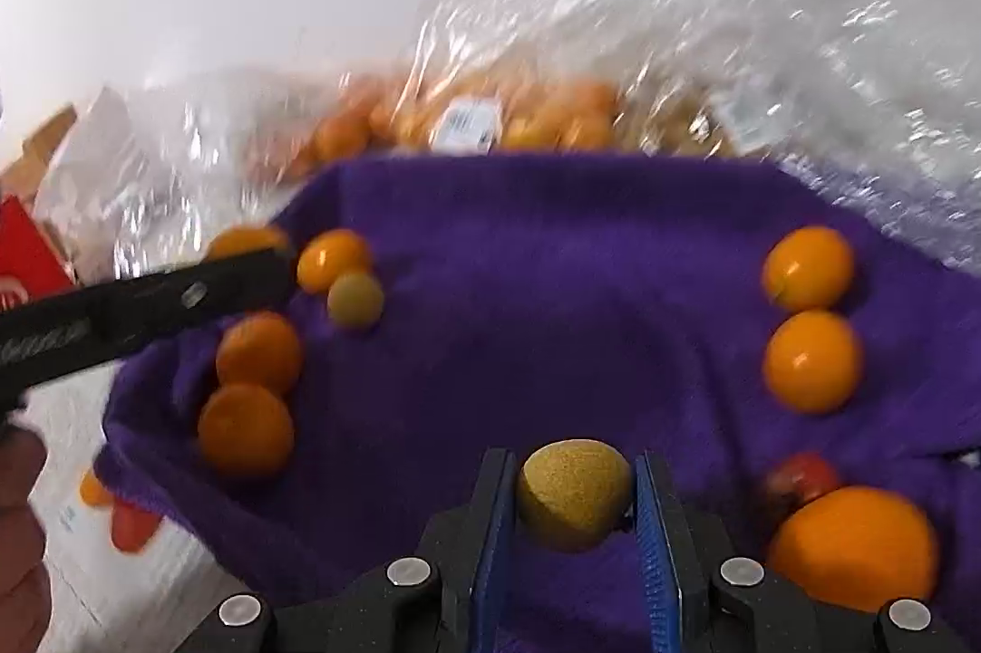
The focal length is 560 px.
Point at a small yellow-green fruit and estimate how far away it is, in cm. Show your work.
Pixel: (576, 485)
Edge pixels: (575, 439), (575, 552)
Size in the image = 552 - 439 = 113 px
Physical size ≈ 2.4 cm
Distance from the camera = focal length × physical size / size in the image = 560 × 2.4 / 113 = 11.9 cm
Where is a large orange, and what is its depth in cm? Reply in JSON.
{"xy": [859, 547], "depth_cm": 10.3}
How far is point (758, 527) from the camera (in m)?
0.139
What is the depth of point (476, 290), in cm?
24.6
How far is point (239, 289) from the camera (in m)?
0.149
